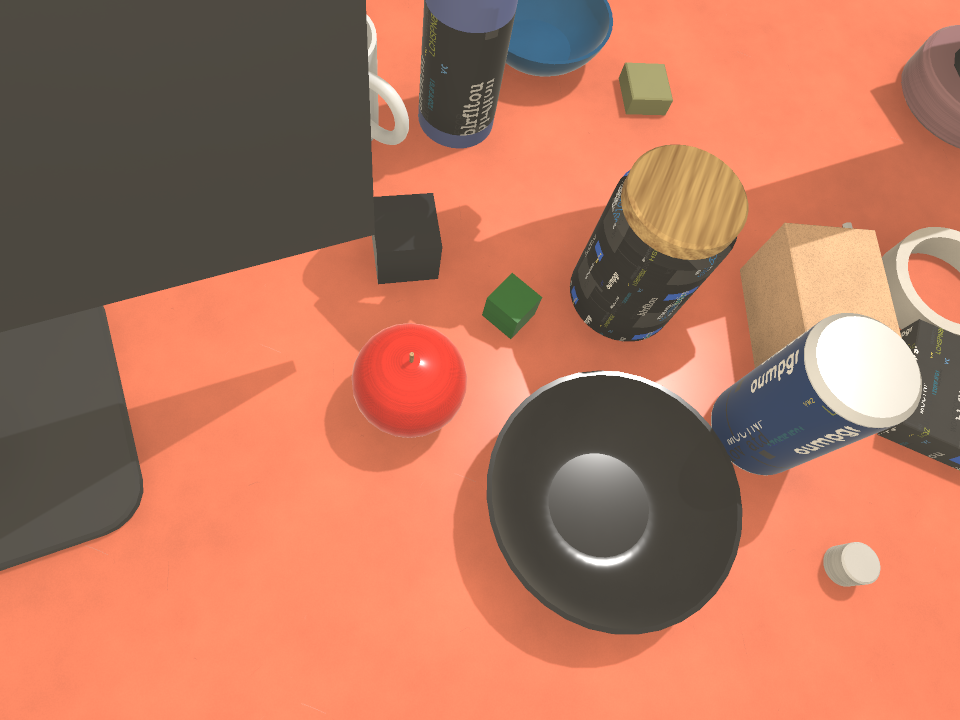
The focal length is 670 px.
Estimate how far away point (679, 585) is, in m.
0.398
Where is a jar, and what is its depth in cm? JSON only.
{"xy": [657, 241], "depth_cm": 37.0}
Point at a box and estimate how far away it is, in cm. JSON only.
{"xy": [812, 283], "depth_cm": 44.0}
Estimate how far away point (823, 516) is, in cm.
45.0
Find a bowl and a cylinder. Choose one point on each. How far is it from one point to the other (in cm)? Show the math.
Bowl: pixel (614, 502), depth ~ 43.2 cm
Cylinder: pixel (851, 564), depth ~ 41.7 cm
Gap across the image ~ 14.9 cm
Depth gap = 43.2 - 41.7 = 1.5 cm
Total distance = sqrt(gap across the image**2 + depth gap**2) = sqrt(14.9**2 + 1.5**2) = 15.0 cm
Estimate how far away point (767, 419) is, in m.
0.396
